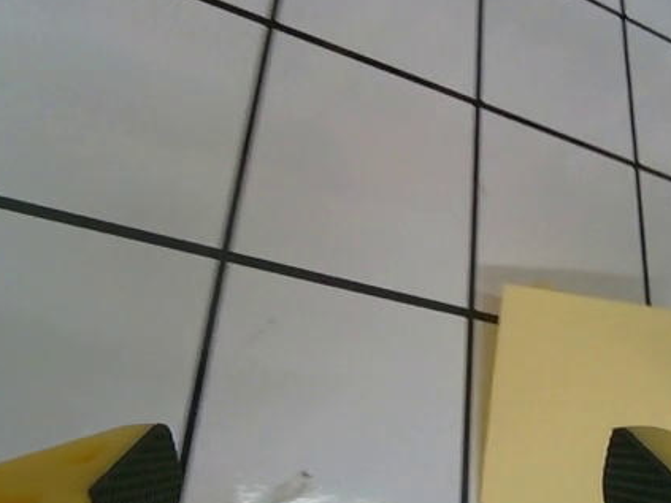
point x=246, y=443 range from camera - 201 mm
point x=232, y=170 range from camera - 227 mm
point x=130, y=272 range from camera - 203 mm
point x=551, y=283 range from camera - 269 mm
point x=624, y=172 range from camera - 310 mm
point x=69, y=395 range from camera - 187 mm
